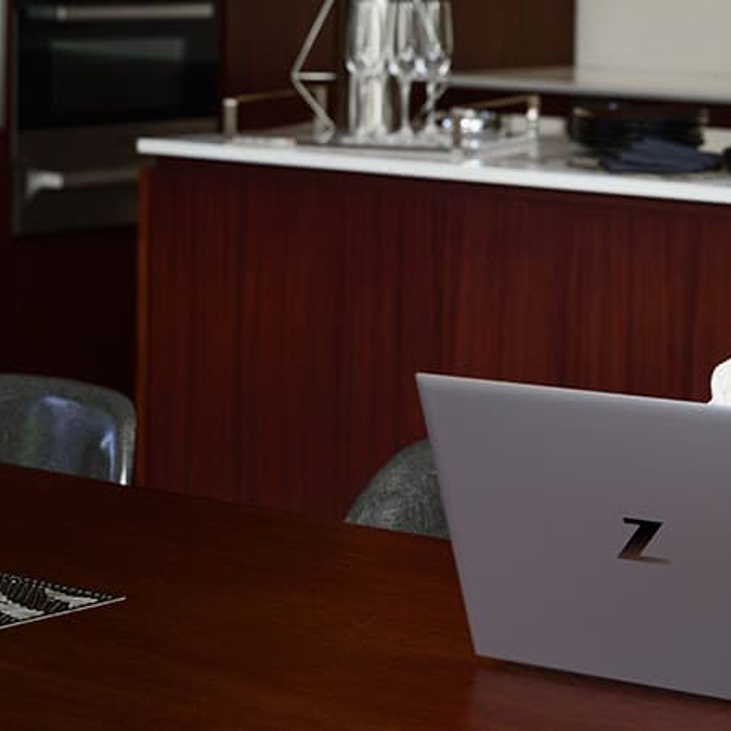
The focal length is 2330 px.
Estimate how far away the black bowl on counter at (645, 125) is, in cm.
397.5
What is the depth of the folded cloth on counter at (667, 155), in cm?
379.5
